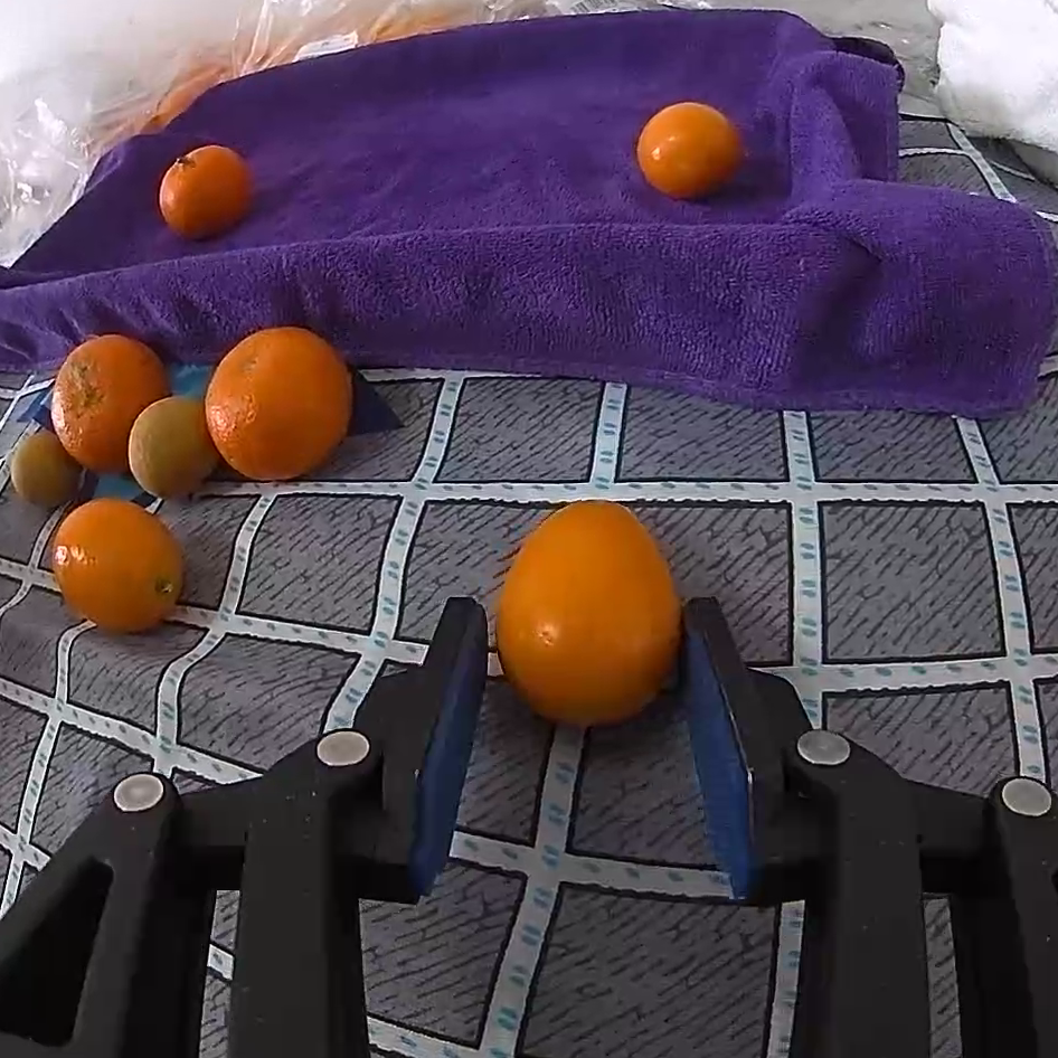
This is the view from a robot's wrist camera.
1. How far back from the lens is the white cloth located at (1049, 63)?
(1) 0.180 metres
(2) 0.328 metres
1
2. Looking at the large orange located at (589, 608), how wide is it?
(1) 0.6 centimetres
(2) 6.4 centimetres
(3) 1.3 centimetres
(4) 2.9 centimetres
4
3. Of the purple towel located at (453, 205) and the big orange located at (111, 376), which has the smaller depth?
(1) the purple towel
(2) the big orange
2
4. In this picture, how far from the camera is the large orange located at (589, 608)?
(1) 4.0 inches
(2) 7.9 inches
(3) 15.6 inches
1
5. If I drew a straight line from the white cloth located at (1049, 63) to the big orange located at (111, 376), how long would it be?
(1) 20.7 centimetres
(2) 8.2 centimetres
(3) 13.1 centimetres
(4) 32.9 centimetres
4
